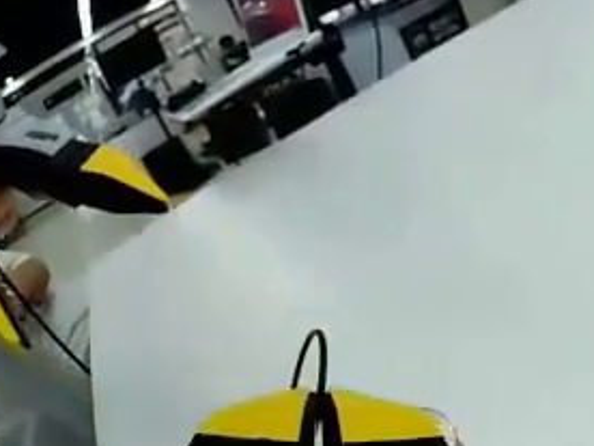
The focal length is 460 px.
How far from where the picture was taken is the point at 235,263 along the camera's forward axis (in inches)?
15.04

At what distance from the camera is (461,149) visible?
0.362 metres

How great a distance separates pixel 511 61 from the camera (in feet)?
1.648

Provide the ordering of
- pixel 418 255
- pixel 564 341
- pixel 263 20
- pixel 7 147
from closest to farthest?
pixel 564 341 < pixel 7 147 < pixel 418 255 < pixel 263 20

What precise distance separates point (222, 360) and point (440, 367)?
0.136 m

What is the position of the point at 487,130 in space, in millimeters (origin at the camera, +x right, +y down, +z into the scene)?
(168, -79, 371)

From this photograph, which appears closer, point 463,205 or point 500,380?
point 500,380

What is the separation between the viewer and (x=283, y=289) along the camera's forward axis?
1.023 ft

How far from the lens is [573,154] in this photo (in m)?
0.271

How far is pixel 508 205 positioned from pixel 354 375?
0.145 m

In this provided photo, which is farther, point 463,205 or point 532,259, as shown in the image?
point 463,205

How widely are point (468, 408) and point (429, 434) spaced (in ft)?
0.323

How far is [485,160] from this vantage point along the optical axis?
0.327 m

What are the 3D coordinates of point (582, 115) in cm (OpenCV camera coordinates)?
(22.9, -8.0, 30.6)

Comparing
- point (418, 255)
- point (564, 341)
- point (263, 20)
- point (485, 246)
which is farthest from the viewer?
point (263, 20)

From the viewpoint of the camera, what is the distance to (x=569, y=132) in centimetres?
29.7

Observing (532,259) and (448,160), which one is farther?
(448,160)

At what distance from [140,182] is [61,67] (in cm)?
492.9

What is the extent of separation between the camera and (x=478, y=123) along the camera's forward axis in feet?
1.277

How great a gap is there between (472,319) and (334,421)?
136 millimetres

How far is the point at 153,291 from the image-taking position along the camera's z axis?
0.405m

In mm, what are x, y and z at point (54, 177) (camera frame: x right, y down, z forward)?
(-125, -20, 211)

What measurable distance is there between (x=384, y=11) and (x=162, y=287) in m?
1.868
